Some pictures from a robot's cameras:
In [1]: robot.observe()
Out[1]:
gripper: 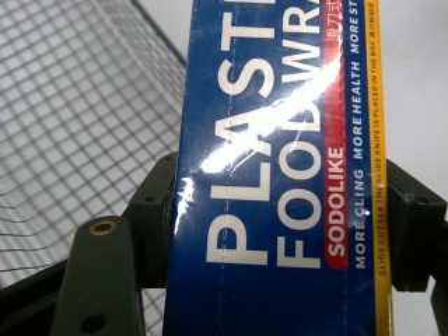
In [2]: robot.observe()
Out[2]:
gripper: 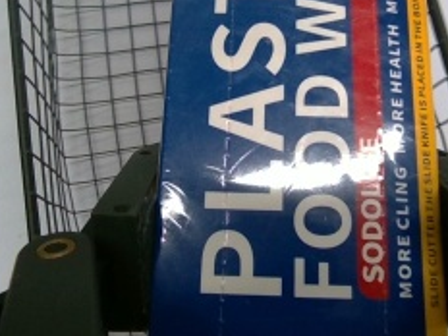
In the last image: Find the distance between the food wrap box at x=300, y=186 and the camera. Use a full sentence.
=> In camera coordinates, the food wrap box at x=300, y=186 has a depth of 7.9 cm.
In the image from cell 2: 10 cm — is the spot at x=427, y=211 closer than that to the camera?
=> yes
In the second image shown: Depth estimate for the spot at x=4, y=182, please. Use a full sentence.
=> The camera is separated from the spot at x=4, y=182 by 21.0 cm.
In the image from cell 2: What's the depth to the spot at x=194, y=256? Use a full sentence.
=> The range from the camera to the spot at x=194, y=256 is 7.8 cm.
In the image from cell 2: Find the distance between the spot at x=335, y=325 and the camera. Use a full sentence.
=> Along the camera's viewing axis, the spot at x=335, y=325 is 7.2 cm out.
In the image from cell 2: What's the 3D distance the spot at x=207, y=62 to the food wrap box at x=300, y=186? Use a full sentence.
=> The straight-line distance between the spot at x=207, y=62 and the food wrap box at x=300, y=186 is 3.1 cm.
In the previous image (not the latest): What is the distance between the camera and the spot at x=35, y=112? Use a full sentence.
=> The distance from the camera to the spot at x=35, y=112 comes out to 26.1 cm.
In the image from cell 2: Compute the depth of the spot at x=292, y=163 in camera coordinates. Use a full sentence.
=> The spot at x=292, y=163 appears at a camera distance of 8.0 cm.
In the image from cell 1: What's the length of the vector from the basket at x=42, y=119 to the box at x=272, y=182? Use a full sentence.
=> The distance separating the basket at x=42, y=119 and the box at x=272, y=182 is roughly 25.0 cm.
